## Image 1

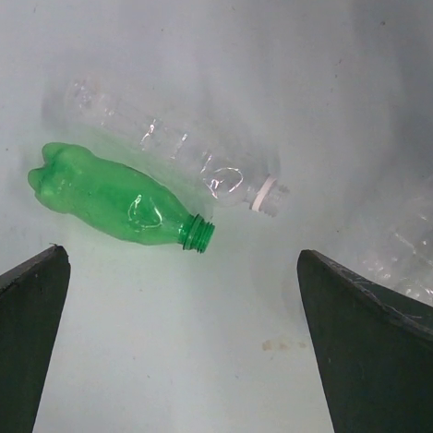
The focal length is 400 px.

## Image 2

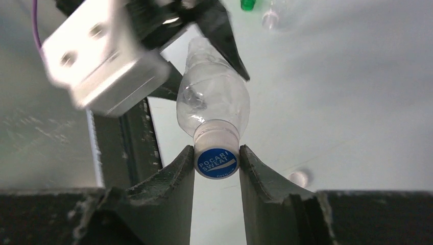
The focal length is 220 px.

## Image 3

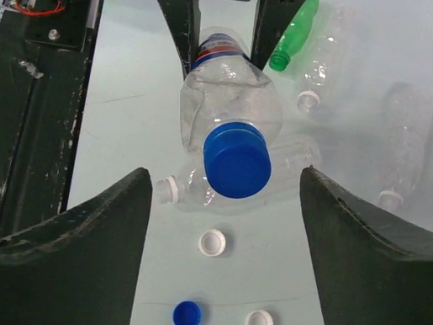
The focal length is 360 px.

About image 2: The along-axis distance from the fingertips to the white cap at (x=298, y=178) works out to 0.086 m.
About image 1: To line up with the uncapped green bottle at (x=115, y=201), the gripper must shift left.
